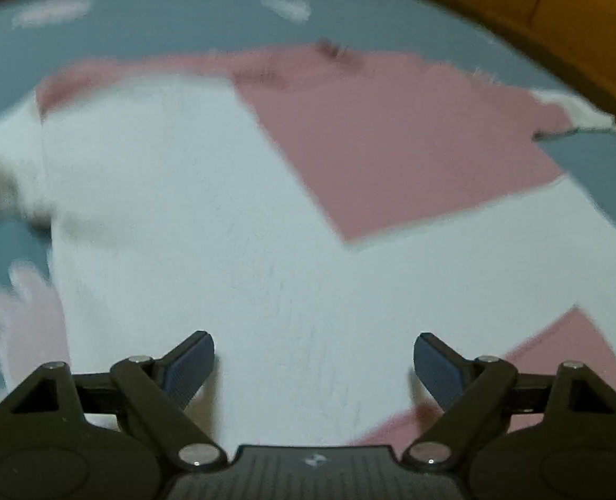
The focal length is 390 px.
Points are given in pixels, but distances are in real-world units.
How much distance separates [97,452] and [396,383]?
0.459 feet

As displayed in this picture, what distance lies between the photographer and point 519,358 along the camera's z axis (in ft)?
0.619

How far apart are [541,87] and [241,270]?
0.676 metres

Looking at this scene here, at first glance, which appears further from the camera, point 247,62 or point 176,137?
point 247,62

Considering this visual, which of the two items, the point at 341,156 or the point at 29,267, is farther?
the point at 341,156

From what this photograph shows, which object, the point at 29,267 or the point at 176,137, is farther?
the point at 176,137

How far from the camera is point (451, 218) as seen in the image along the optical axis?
0.257 meters

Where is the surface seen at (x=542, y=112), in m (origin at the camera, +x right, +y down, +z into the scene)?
(0.326, -0.192, 0.454)

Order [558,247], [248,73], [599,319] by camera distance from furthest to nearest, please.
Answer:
[248,73] → [558,247] → [599,319]

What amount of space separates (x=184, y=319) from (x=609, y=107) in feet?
2.772

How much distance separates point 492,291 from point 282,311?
0.128 meters

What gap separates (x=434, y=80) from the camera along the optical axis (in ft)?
1.373

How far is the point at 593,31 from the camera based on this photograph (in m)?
0.563

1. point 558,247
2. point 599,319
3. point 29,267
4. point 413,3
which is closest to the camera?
point 29,267

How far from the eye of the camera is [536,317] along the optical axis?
0.212 m

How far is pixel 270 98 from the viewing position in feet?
1.049

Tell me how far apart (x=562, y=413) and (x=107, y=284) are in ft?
0.614

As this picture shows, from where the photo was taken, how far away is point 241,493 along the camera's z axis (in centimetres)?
5.1

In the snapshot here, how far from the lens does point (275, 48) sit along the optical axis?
39.7 cm

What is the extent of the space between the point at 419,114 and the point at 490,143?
76 mm

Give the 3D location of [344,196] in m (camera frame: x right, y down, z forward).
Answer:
(0.023, -0.034, 0.250)

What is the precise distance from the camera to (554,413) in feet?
0.212

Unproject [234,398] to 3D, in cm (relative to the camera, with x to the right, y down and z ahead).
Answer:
(-3.0, 6.1, 15.2)
